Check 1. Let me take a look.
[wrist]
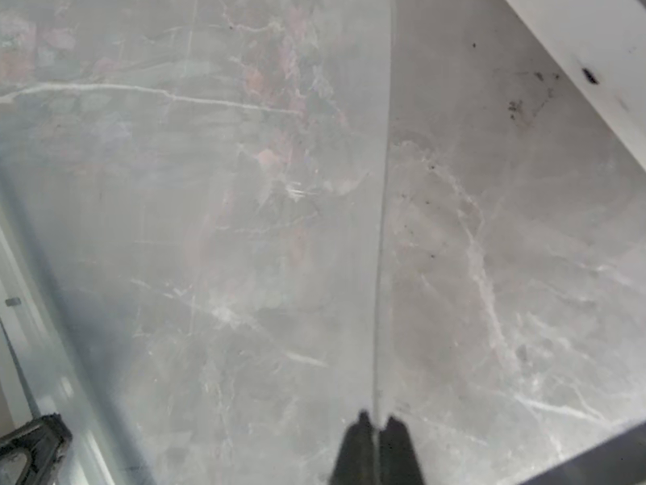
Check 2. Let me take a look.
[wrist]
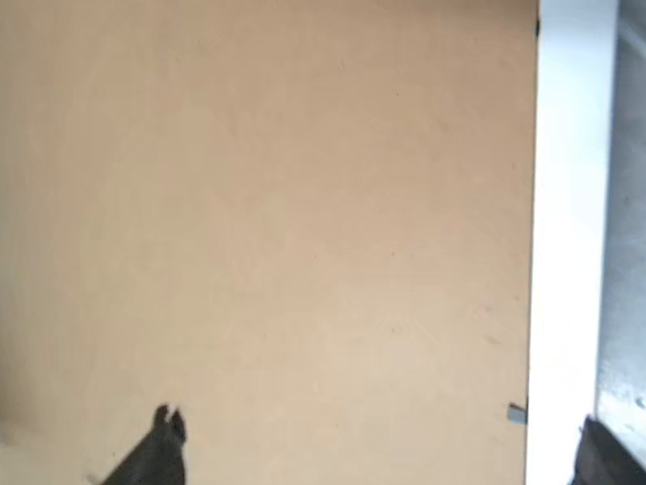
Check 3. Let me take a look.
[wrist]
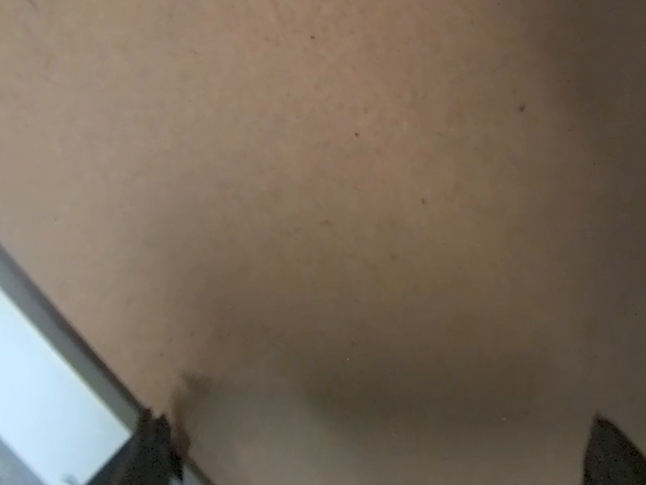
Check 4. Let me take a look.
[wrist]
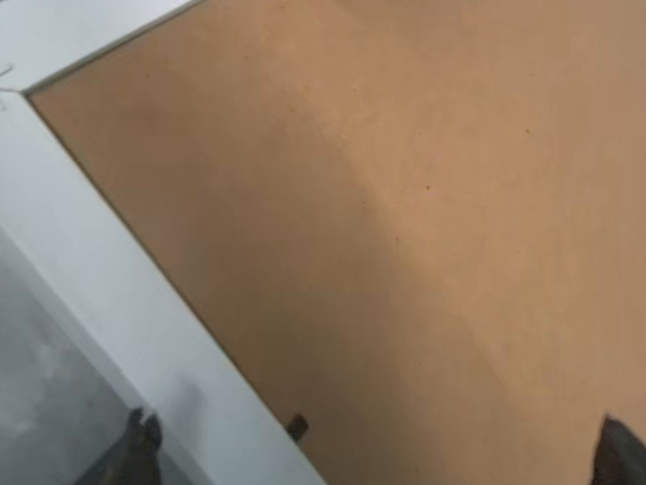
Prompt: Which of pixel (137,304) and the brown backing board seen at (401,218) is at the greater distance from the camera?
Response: brown backing board seen at (401,218)

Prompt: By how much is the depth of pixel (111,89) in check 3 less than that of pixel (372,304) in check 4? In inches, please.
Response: 3.2

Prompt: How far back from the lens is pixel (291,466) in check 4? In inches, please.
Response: 6.0

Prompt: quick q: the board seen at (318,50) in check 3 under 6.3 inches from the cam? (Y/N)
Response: Y

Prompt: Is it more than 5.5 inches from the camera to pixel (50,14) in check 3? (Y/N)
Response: N

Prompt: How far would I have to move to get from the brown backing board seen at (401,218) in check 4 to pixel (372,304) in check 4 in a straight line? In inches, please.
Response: 1.2

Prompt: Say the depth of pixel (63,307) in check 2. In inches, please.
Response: 11.2

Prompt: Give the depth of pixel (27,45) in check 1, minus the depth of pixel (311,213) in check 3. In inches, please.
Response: 8.8

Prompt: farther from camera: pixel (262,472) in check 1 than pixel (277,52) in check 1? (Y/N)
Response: Y

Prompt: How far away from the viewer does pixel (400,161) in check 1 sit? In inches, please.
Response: 7.5

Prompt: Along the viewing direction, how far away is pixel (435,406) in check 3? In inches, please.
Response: 4.4

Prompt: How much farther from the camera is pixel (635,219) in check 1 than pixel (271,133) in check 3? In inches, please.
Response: 2.1

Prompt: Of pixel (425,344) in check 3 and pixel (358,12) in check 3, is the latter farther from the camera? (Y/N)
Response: N

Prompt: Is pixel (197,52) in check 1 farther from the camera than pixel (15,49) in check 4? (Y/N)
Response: Y

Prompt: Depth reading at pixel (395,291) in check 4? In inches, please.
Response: 7.0

